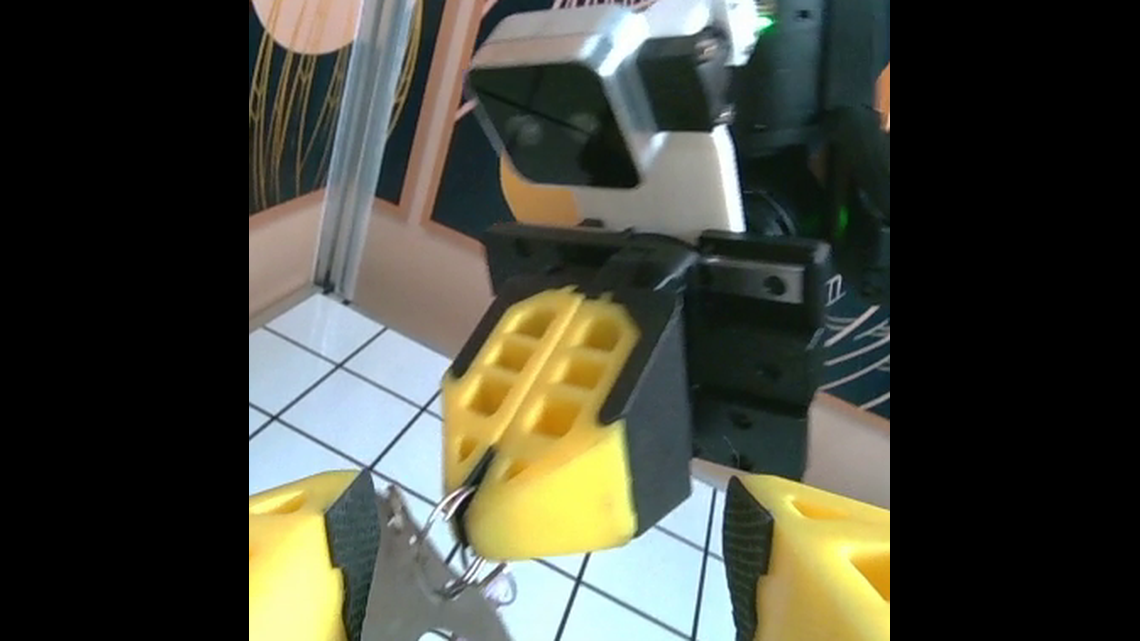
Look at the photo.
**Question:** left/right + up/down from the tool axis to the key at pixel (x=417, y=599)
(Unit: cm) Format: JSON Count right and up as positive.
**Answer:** {"right_cm": -2.8, "up_cm": -5.7}

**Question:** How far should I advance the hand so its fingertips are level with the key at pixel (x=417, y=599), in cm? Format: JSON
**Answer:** {"estimate_cm": 2.7}

